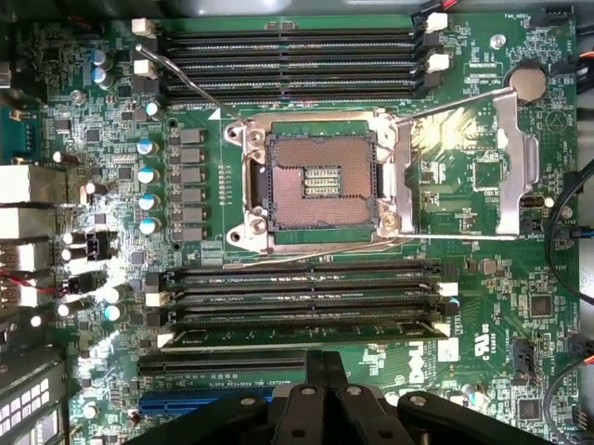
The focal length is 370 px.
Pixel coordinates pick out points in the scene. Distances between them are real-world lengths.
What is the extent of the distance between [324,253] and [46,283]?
0.148 meters

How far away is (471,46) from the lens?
19.9 centimetres

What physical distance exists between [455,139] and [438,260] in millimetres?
68

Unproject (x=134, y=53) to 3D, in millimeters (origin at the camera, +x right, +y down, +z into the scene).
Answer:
(-86, -93, 193)

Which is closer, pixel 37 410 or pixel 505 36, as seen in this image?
pixel 37 410

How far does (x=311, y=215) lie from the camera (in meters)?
0.198

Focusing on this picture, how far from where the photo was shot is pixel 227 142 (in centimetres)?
19.8

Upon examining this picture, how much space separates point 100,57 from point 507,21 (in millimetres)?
220

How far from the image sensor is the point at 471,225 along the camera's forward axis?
7.94 inches

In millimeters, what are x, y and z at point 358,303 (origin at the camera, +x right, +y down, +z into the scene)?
(34, 42, 198)

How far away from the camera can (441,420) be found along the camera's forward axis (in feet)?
0.294

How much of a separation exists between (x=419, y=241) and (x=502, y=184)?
61 mm

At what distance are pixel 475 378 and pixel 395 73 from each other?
0.175 meters

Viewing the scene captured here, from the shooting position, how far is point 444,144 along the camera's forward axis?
0.201 metres

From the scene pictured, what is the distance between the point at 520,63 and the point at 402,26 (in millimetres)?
67

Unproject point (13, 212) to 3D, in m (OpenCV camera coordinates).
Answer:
(-0.132, -0.007, 0.168)

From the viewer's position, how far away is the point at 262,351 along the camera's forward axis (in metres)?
0.201

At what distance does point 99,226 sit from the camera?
19.8cm

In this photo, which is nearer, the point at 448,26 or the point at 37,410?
the point at 37,410

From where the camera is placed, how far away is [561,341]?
0.203 metres
